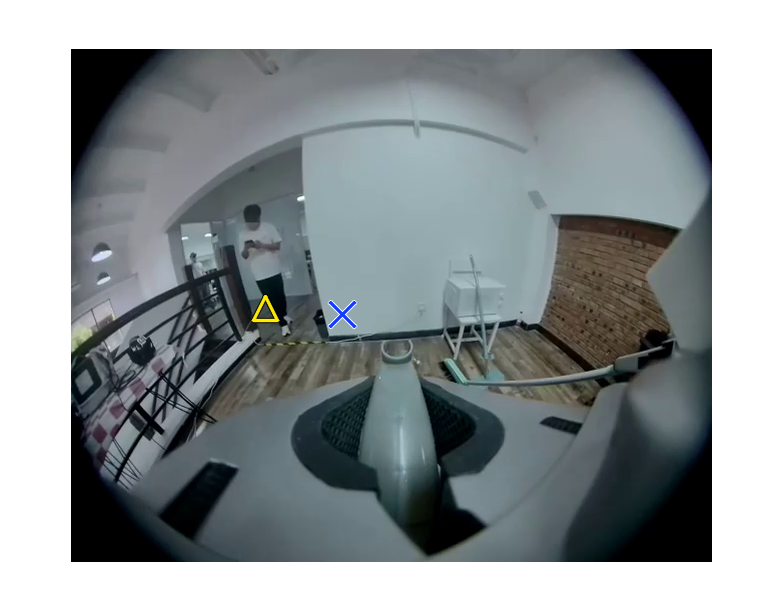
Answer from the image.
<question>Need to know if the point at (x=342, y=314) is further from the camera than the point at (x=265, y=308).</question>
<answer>no</answer>
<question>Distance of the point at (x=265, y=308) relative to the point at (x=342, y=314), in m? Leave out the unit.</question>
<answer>2.43</answer>
